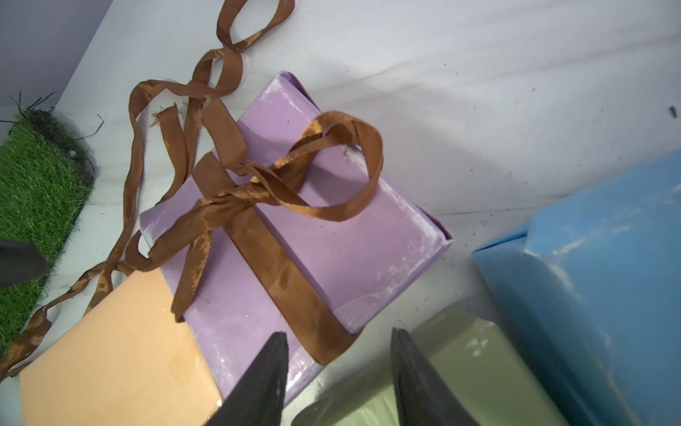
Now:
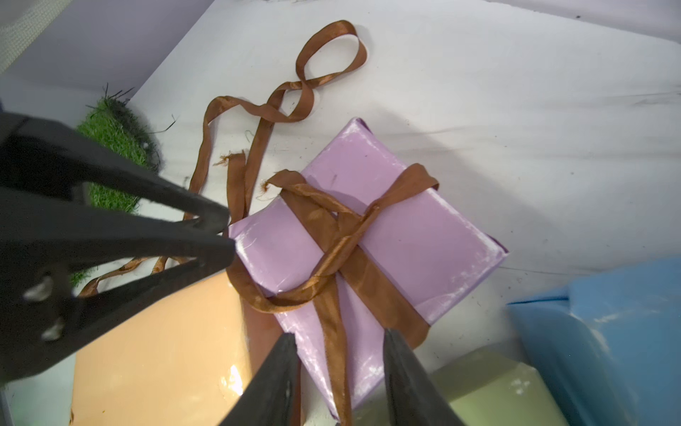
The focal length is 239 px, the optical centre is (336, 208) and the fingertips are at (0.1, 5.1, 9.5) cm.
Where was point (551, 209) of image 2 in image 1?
[513, 135]
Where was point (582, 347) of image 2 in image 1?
[542, 288]
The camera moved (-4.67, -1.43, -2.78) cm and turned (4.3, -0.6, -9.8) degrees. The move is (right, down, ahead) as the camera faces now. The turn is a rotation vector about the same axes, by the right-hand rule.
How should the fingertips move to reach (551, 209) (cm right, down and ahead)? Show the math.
Same point in image 1: (513, 135)
Lens distortion: small
With the camera's turn undone = (513, 135) rotated by (-4.3, 0.6, 9.8) degrees = (522, 185)
Shift in x = 522 - 551 = -29 px
Pixels from centre = 522 - 336 = 186 px
Depth = (focal length * move right - pixels from centre * move ahead) / shift = (239 * (-4.67) - 186 * (-2.78)) / (-29) = (-1116.13 - (-517.08)) / (-29) = -599.05 / (-29) = 20.7 cm
Right of the camera = (x - centre x) * depth / focal length = (551 - 336) * 20.7 / 239 = 18.6 cm
Down from the camera = (y - centre y) * depth / focal length = (209 - 208) * 20.7 / 239 = 0.1 cm
Offset = (right, down, depth) - fingertips = (18.6, 0.1, 20.7) - (0.1, 5.1, 9.5) = (18.5, -5.0, 11.2) cm
Between the fingers? no
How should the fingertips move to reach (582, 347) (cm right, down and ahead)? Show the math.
Same point in image 1: (542, 288)
Lens distortion: small
With the camera's turn undone = (542, 288) rotated by (-4.3, 0.6, 9.8) degrees = (535, 345)
Shift in x = 535 - 582 = -47 px
Pixels from centre = 535 - 336 = 199 px
Depth = (focal length * move right - pixels from centre * move ahead) / shift = (239 * (-4.67) - 199 * (-2.78)) / (-47) = (-1116.13 - (-553.22)) / (-47) = -562.91 / (-47) = 12.0 cm
Right of the camera: about 12.4 cm
Down from the camera: about 6.5 cm
Offset = (right, down, depth) - fingertips = (12.4, 6.5, 12.0) - (0.1, 5.1, 9.5) = (12.3, 1.4, 2.5) cm
Between the fingers? no
